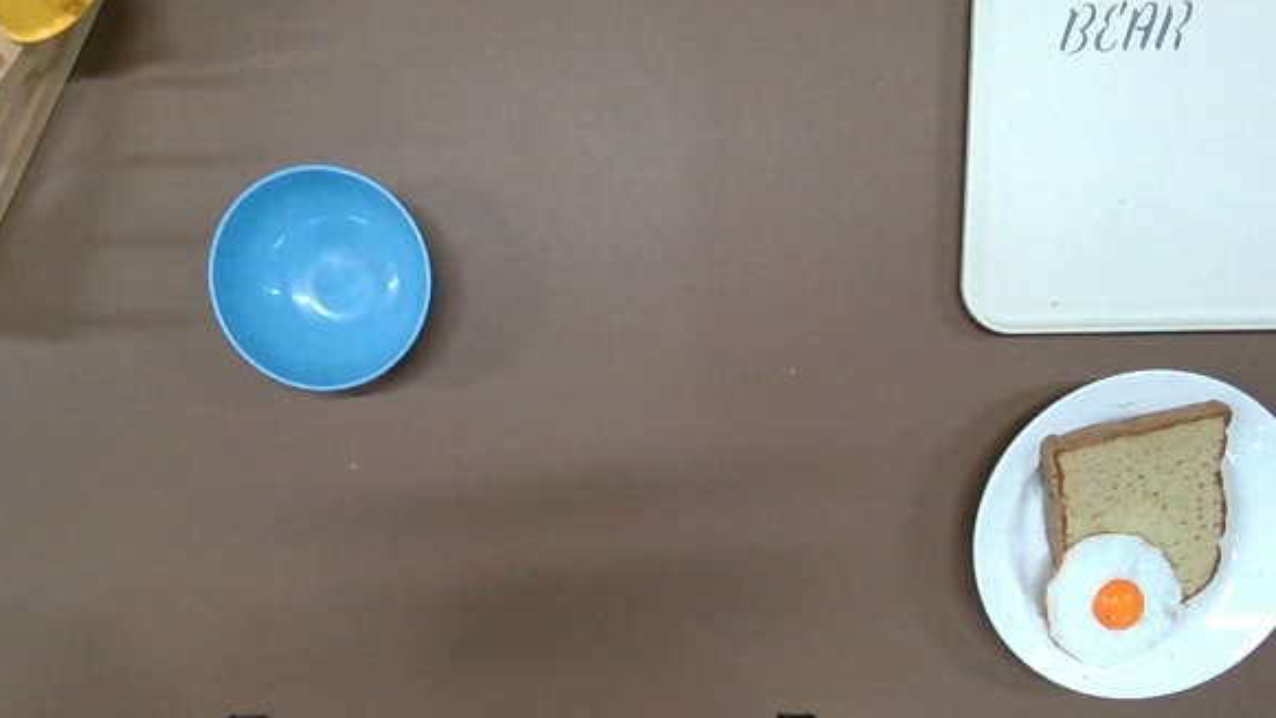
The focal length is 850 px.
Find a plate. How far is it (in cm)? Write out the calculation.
Position in the image: (1224, 622)
Edges: (1124, 376), (1124, 697)
Span in the image = 697 - 376 = 321 px
True span: about 21.8 cm
Depth = focal length * true span / span in the image = 850 * 21.8 / 321 = 57.7 cm
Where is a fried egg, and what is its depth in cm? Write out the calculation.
Position in the image: (1112, 589)
Edges: (1079, 657), (1145, 543)
Span in the image = sqrt((1145 - 1079)^2 + (657 - 543)^2) = 132 px
True span: about 8.7 cm
Depth = focal length * true span / span in the image = 850 * 8.7 / 132 = 56.0 cm
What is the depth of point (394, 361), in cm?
52.2
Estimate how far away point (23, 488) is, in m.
0.579
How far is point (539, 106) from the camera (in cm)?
54.8
